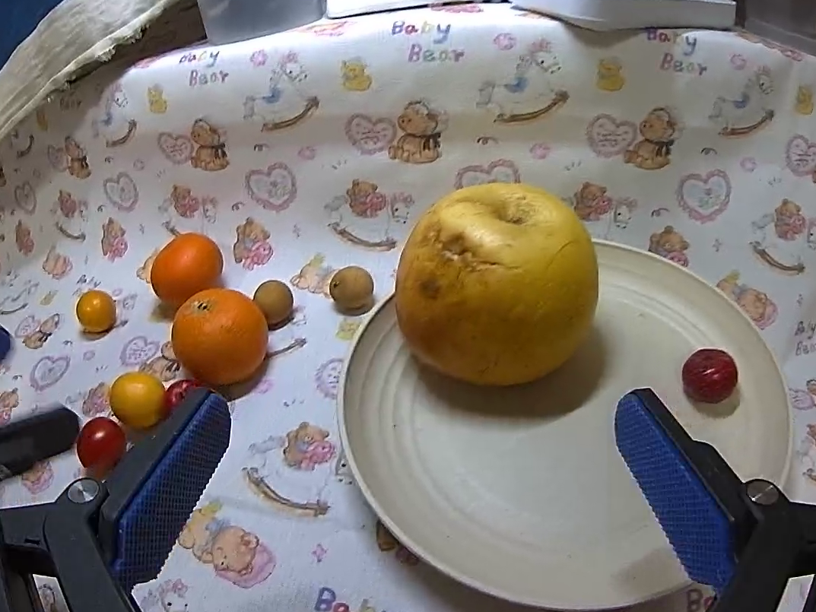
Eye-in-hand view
- If this photo is mirrored horizontally, which side of the yellow fruit located at (x=497, y=267) will the small dark red fruit located at (x=709, y=373) be on, right or left?
= left
- If the small dark red fruit located at (x=709, y=373) were pulled directly toward the yellow fruit located at (x=497, y=267), would it move to the left or right in the image?
= left
- Picture a shutter sliding down over the image from the top. Which gets covered first: the small dark red fruit located at (x=709, y=373) or the yellow fruit located at (x=497, y=267)?
= the yellow fruit
- Which would take less wrapping paper to cover completely, the yellow fruit located at (x=497, y=267) or the small dark red fruit located at (x=709, y=373)?
= the small dark red fruit
